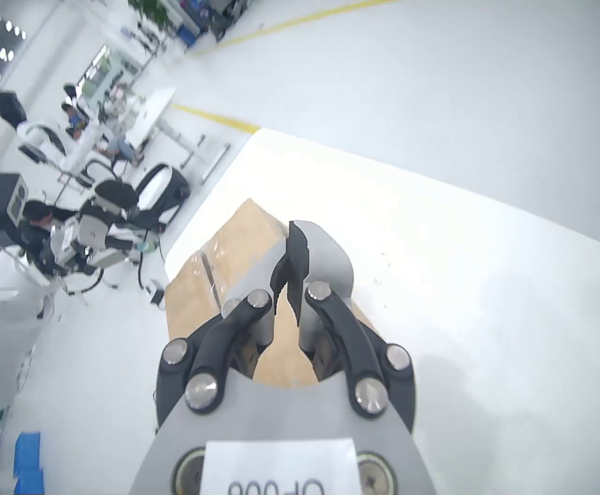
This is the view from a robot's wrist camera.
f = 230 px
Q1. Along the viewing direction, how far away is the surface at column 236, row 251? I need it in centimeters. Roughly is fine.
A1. 33 cm.

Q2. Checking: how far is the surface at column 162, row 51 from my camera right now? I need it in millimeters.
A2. 4887 mm.

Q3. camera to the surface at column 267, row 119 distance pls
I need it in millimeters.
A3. 2028 mm.

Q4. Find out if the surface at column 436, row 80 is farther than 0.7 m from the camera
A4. Yes.

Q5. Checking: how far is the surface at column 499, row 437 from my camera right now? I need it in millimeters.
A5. 212 mm.

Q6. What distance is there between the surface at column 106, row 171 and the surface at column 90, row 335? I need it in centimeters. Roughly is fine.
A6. 176 cm.

